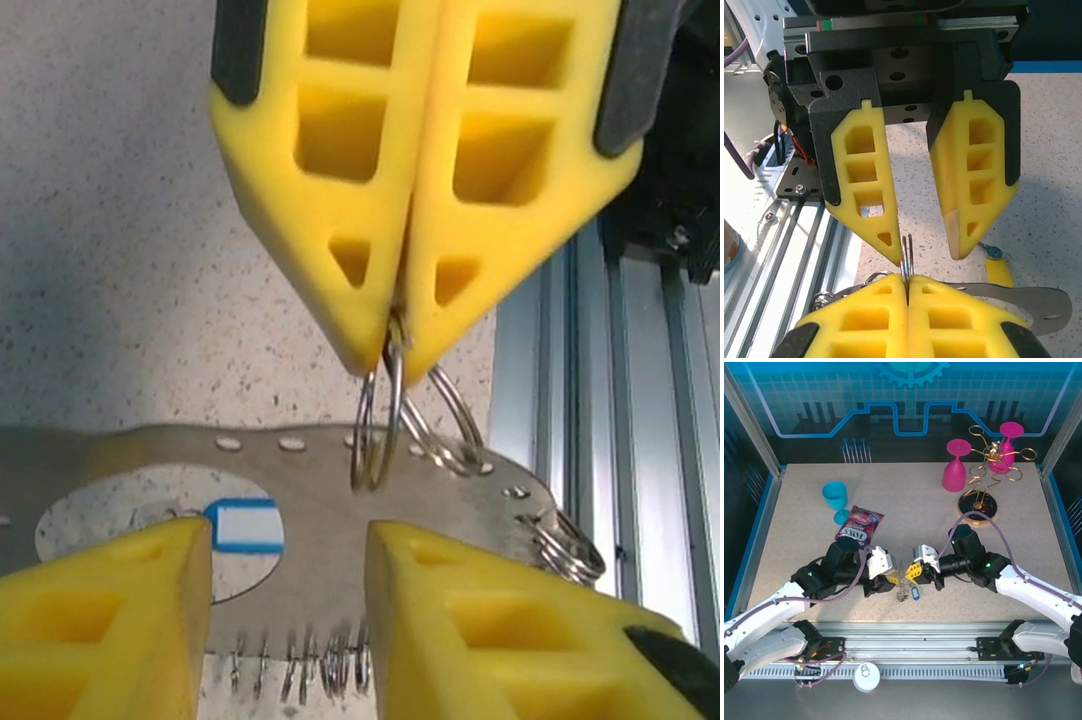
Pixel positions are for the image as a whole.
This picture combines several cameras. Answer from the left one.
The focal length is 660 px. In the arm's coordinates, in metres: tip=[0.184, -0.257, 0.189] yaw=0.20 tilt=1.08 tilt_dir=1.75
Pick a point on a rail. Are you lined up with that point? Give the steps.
Rail: at (682, 417)
Where the gripper would land, going straight down: (272, 686)
Error right in the image ≈ 0.189 m
Error up in the image ≈ 0.112 m
Image right, in the arm's axes = (cos(yaw), sin(yaw)) = (cos(0.20), sin(0.20)) = (0.980, 0.199)
Image up, in the arm's axes = (-sin(yaw), cos(yaw)) = (-0.199, 0.980)
Move = error right × image right + error up × image up = 0.189 × (0.980, 0.199) + 0.112 × (-0.199, 0.980) = (0.163, 0.147) m
Target = tip + move = (0.184, -0.257) + (0.163, 0.147) = (0.347, -0.110) m
Length of the move = √(0.163² + 0.147²) = 0.219 m
Lined up (within 0.02 m)? 0.219 ≥ 0.02, so no
